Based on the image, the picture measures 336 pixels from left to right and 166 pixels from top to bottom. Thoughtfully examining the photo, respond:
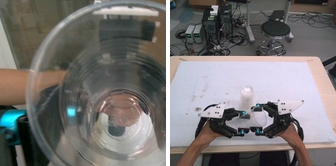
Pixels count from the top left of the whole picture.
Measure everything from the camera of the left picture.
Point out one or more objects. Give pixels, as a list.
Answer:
- cup (129,89)

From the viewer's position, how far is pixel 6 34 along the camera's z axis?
245.8 cm

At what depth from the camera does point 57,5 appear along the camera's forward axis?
2.23 meters

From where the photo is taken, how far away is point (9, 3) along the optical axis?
2.32 meters

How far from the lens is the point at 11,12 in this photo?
235.0 cm

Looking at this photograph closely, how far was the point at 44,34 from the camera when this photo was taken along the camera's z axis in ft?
7.78

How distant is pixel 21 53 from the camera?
2.52m

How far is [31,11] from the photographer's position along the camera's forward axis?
7.568ft

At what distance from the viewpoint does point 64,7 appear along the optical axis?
2230mm

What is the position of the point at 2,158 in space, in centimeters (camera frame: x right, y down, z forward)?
(-2.4, 2.3, 5.8)
